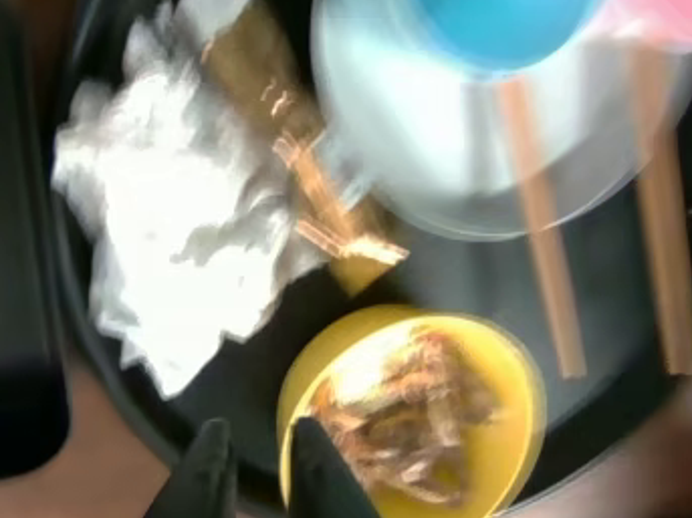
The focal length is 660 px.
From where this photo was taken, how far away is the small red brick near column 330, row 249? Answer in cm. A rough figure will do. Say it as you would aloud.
no small red brick in this image
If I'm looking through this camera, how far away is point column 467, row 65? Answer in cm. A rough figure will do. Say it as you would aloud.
twenty centimetres
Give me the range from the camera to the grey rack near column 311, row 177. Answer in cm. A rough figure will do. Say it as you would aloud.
not in view
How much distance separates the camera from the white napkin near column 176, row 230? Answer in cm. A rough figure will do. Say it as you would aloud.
twenty-five centimetres
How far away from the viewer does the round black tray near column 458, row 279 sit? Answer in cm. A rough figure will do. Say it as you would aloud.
thirty-three centimetres
